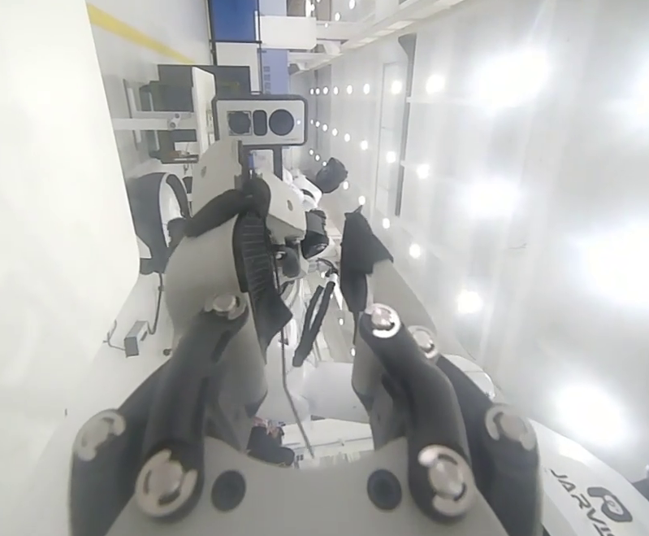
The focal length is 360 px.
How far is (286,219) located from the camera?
0.516 feet

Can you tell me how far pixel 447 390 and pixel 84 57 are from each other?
67.9cm

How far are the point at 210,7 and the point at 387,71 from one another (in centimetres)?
320.0

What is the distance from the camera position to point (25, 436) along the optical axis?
1.255ft

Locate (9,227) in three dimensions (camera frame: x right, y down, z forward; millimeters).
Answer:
(-319, -44, 357)

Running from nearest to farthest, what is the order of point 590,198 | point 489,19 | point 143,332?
point 143,332 < point 590,198 < point 489,19

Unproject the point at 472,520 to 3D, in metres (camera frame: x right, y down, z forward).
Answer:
(0.023, 0.038, 0.061)

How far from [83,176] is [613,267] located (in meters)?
4.72

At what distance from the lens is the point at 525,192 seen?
14.945 feet

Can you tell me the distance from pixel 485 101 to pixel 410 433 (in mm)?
5834

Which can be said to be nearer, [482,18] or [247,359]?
[247,359]

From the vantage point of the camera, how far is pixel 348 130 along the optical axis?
6.73 meters

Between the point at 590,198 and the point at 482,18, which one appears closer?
the point at 590,198

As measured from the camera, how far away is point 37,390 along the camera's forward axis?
1.322 ft

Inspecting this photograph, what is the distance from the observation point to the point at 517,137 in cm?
454.2

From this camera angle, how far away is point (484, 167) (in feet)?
16.47

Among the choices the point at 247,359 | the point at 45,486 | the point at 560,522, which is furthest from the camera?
the point at 45,486

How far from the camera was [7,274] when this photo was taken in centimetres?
35.5

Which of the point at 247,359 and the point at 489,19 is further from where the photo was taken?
the point at 489,19

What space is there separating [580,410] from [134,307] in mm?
4765

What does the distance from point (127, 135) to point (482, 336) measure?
5105 mm

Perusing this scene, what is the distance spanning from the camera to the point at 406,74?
6.18m

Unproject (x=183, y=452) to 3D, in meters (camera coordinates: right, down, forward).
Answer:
(-0.025, 0.032, 0.067)
